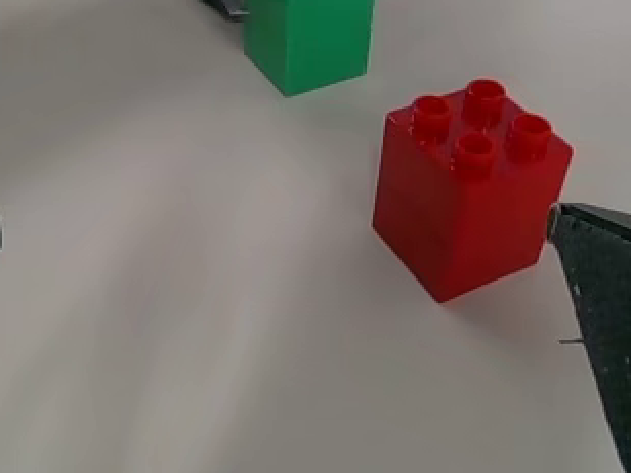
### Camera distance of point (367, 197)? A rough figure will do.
23 cm

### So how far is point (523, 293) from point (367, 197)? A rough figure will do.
5 cm

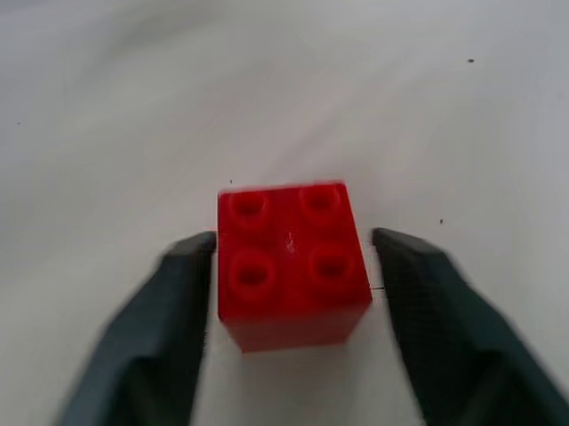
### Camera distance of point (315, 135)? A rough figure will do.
15 cm

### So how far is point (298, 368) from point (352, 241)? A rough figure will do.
4 cm

